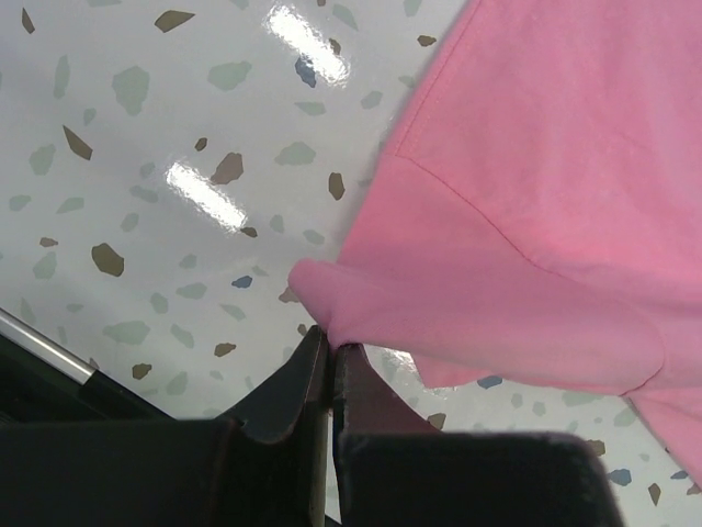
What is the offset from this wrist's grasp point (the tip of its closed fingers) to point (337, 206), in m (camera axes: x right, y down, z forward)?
(-0.003, -0.056, 0.077)

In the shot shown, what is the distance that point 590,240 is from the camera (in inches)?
9.33

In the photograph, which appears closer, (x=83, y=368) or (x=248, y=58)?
(x=248, y=58)

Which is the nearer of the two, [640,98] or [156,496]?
[156,496]

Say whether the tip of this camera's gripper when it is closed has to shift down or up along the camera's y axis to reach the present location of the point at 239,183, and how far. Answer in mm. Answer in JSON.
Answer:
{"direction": "up", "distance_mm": 67}

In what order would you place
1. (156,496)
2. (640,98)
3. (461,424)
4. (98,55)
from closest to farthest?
1. (156,496)
2. (98,55)
3. (640,98)
4. (461,424)

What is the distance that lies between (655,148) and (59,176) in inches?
12.25

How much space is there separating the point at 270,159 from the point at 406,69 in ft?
0.267

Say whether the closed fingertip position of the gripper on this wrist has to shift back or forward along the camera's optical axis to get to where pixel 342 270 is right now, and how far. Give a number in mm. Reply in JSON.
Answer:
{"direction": "forward", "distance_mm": 73}

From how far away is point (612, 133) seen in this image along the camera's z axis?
0.226 m

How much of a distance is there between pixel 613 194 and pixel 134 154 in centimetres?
25.3

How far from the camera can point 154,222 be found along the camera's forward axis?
0.220m

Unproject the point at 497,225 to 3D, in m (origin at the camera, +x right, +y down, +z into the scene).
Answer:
(0.076, -0.023, 0.233)

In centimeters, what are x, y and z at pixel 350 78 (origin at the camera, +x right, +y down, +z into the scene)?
(-0.4, -9.3, 21.1)

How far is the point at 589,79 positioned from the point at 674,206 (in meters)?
0.086

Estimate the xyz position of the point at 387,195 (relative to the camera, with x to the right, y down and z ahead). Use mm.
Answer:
(16, -37, 225)

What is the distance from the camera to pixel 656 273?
0.243 meters

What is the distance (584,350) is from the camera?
9.46 inches

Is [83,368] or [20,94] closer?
[20,94]

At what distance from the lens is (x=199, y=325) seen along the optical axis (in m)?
0.235

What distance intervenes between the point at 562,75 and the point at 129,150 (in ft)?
0.729

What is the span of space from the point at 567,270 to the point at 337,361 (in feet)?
0.595

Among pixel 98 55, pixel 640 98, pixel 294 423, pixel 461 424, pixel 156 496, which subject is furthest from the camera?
pixel 461 424

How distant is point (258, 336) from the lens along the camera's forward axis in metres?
0.239

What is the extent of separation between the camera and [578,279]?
0.243 m

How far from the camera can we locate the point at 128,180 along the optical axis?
214mm

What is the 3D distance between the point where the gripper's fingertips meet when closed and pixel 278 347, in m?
0.102
